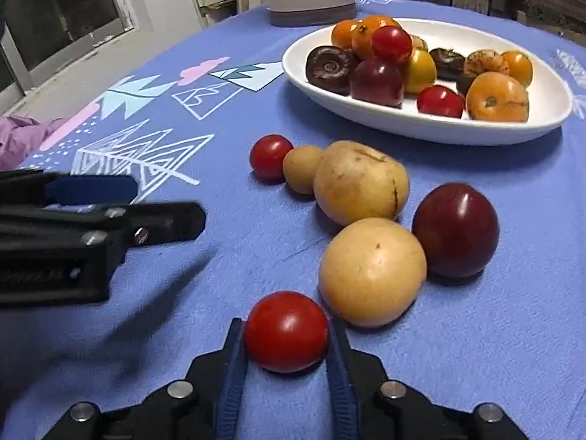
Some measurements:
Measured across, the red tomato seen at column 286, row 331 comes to 3 centimeters.
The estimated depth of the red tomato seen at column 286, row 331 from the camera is 11 centimeters.
